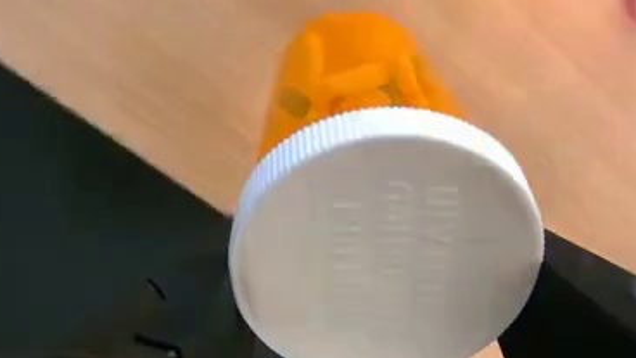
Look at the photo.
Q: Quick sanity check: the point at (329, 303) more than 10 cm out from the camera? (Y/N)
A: N
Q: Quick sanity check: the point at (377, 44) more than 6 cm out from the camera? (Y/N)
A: Y
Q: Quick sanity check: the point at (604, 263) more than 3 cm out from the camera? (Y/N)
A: Y
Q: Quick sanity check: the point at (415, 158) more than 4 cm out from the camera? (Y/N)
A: Y
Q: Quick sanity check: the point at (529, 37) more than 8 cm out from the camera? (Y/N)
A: Y
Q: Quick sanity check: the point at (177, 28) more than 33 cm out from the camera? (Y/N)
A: N
